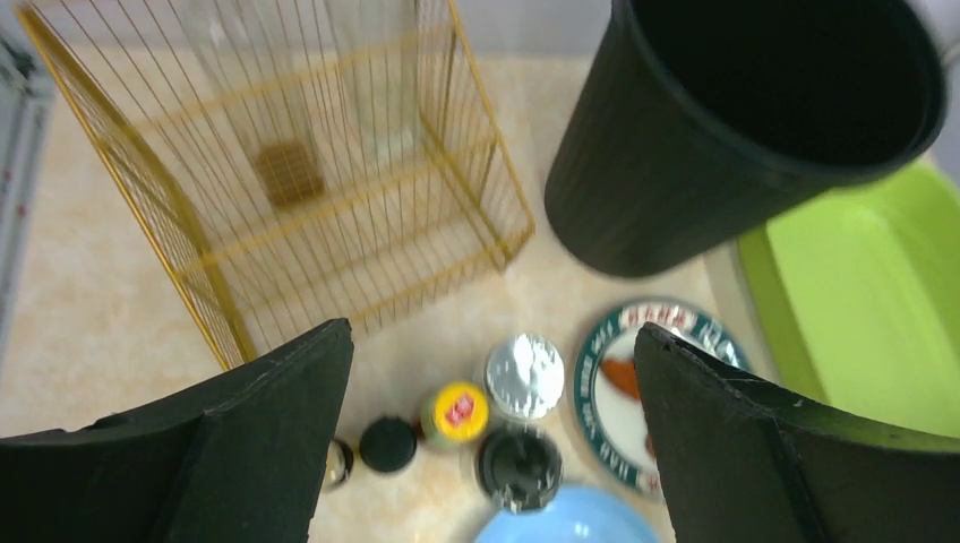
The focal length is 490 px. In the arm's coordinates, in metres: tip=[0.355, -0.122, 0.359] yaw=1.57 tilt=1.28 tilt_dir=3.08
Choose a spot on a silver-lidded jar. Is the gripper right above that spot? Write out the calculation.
Silver-lidded jar: pixel (524, 362)
Going straight down, the gripper lands at: (443, 404)
Gap right in the picture: about 0.058 m
Gap up in the picture: about 0.035 m
Picture right, in the arm's axes = (cos(yaw), sin(yaw)) = (cos(1.57), sin(1.57)) = (0.001, 1.000)
Picture up, in the arm's axes = (-sin(yaw), cos(yaw)) = (-1.000, 0.001)
Move = gap right * picture right + gap up * picture up = 0.058 * (0.001, 1.000) + 0.035 * (-1.000, 0.001) = (-0.035, 0.058) m
Goal = tip + move = (0.355, -0.122) + (-0.035, 0.058) = (0.320, -0.064) m
Distance to move = sqrt((-0.035)^2 + 0.058^2) = 0.068 m
Lined up (within 0.02 m)? 0.068 >= 0.02, so no
